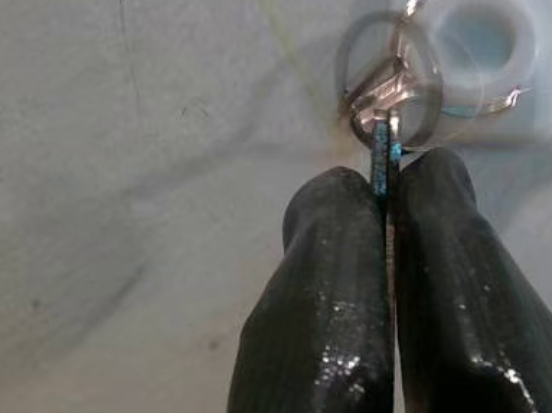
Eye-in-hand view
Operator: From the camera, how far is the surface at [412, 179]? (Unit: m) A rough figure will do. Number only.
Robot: 0.09
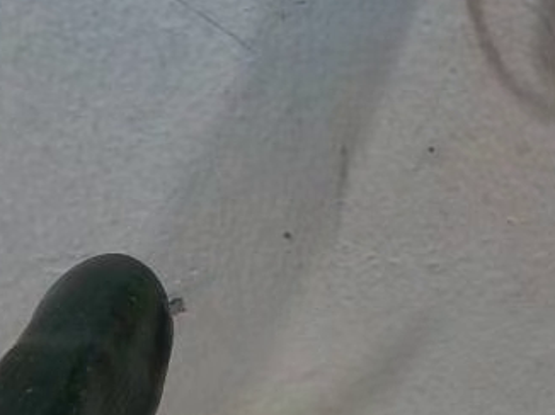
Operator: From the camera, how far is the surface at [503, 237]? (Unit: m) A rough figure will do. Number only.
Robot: 0.22
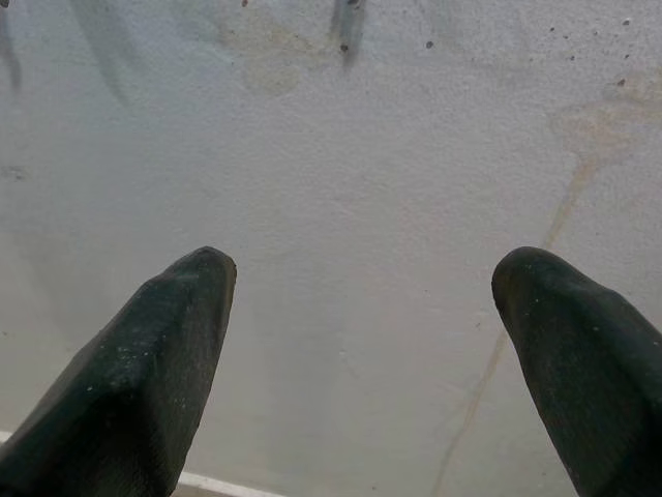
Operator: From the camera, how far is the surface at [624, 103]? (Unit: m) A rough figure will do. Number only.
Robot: 0.24
